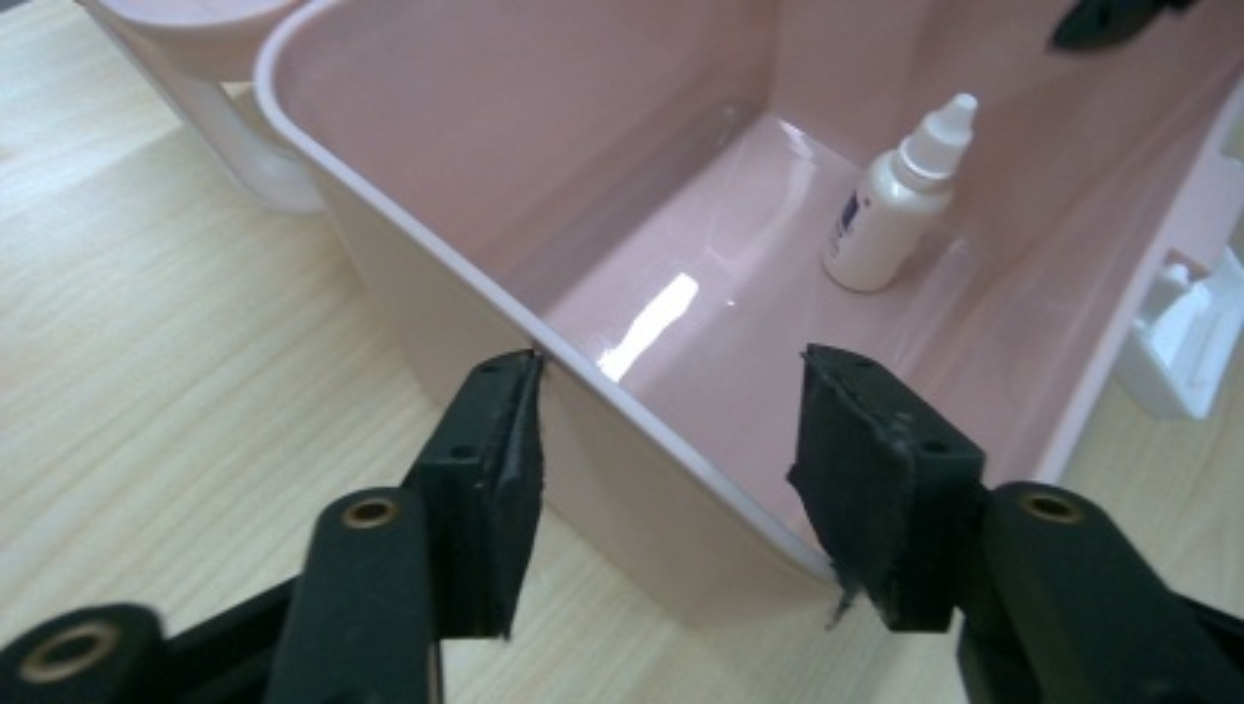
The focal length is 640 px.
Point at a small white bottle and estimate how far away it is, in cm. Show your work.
Pixel: (905, 192)
Endpoints: (836, 280), (973, 101)
Apparent size = √((973 - 836)² + (280 - 101)²) = 225 px
Real size ≈ 8.2 cm
Distance = focal length × real size / apparent size = 640 × 8.2 / 225 = 23.3 cm
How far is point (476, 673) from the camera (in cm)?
18.8
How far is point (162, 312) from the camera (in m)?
0.234
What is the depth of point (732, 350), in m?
0.242
